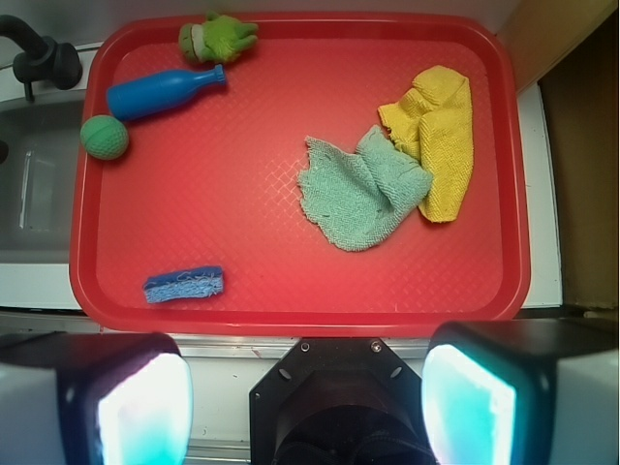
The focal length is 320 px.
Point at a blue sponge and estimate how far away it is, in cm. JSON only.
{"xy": [183, 285], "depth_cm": 26.1}
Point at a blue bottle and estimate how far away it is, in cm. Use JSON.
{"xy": [159, 92], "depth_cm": 28.4}
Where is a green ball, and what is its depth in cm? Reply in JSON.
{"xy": [105, 137], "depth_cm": 27.3}
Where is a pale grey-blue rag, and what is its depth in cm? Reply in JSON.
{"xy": [362, 194], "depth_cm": 28.0}
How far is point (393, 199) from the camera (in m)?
0.257
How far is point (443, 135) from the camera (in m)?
0.257
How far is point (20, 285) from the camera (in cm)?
29.2
